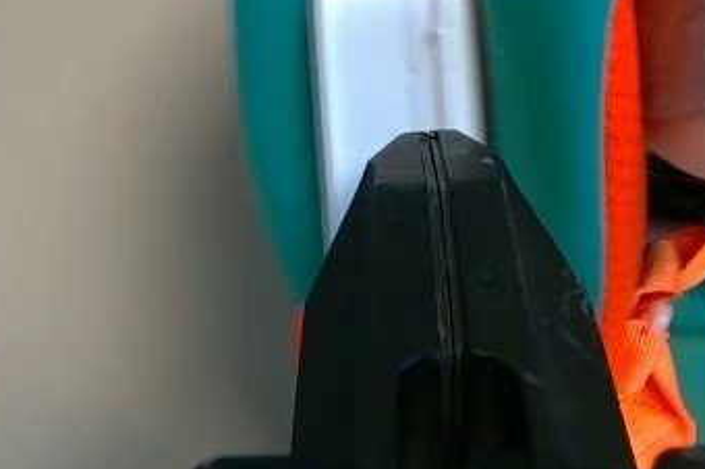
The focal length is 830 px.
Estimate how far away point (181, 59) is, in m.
0.376
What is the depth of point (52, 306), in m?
0.292
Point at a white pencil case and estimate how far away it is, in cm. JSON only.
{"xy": [392, 67], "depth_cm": 13.7}
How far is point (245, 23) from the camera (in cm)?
15.3
